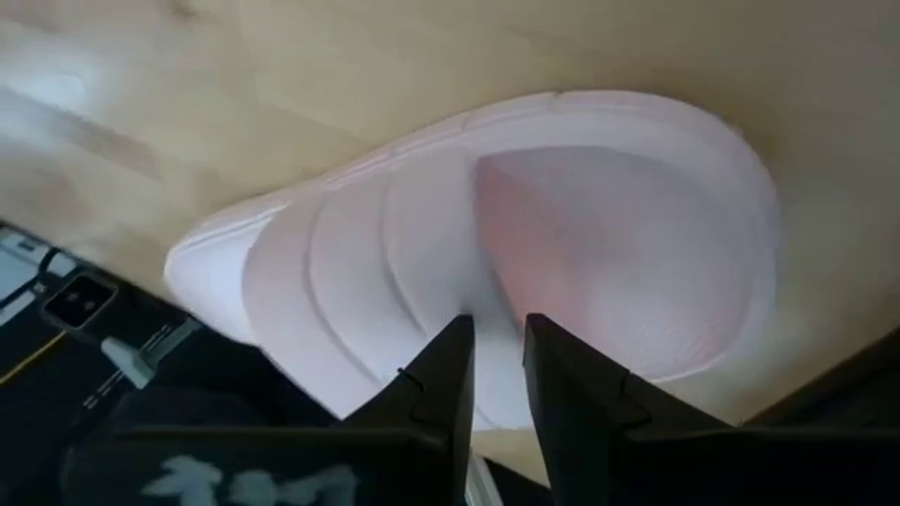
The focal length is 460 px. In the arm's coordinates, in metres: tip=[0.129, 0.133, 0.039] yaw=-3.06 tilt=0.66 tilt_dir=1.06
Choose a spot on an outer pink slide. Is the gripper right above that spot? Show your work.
Outer pink slide: at (577, 205)
Where the gripper would land: (540, 232)
Error right in the image ~ 0.007 m
Error up in the image ~ 0.010 m
Image right, in the arm's axes = (cos(yaw), sin(yaw)) = (cos(-3.06), sin(-3.06)) = (-0.997, -0.082)
Image up, in the arm's axes = (-sin(yaw), cos(yaw)) = (0.082, -0.997)
Move = error right * image right + error up * image up = 0.007 * (-0.997, -0.082) + 0.010 * (0.082, -0.997) = (-0.006, -0.011) m
Target = tip + move = (0.129, 0.133) + (-0.006, -0.011) = (0.123, 0.122) m
Length of the move = sqrt((-0.006)**2 + (-0.011)**2) = 0.013 m
Lined up (within 0.02 m)? 0.013 < 0.02, so yes
